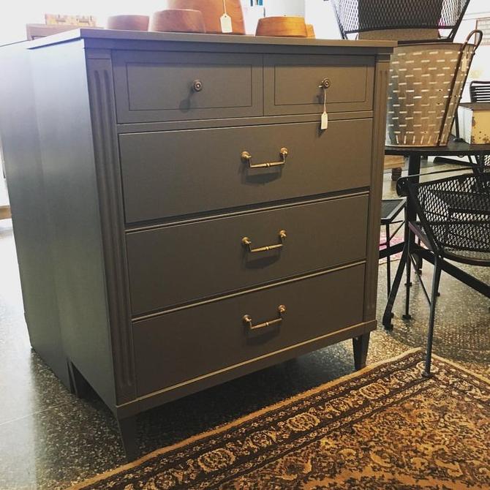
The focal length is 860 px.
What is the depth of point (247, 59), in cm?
251.2
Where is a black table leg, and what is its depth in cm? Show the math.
Position in the image: (407, 247)
Opposite edges: (390, 329), (419, 155)
Span in pixels = √((419 - 390)² + (329 - 155)²) = 176 px
True span ≈ 71.8 cm
Depth = focal length × true span / span in pixels = 860 × 71.8 / 176 = 350.8 cm
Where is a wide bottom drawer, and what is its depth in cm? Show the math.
Position in the image: (236, 259)
Opposite edges: (131, 276), (366, 224)
Span in pixels = √((366 - 131)² + (276 - 224)²) = 241 px
True span ≈ 73.8 cm
Depth = focal length × true span / span in pixels = 860 × 73.8 / 241 = 263.4 cm
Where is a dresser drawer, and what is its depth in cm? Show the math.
Position in the image: (231, 176)
Opposite edges: (123, 181), (369, 152)
Span in pixels = √((369 - 123)² + (181 - 152)²) = 248 px
True span ≈ 73.3 cm
Depth = focal length × true span / span in pixels = 860 × 73.3 / 248 = 254.2 cm
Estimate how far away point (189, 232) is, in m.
2.539
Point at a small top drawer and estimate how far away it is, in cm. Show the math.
Position in the image: (186, 86)
Opposite edges: (115, 86), (262, 86)
Span in pixels = 262 - 115 = 147 px
True span ≈ 41.0 cm
Depth = focal length × true span / span in pixels = 860 × 41.0 / 147 = 239.9 cm
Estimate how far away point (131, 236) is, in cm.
244.5
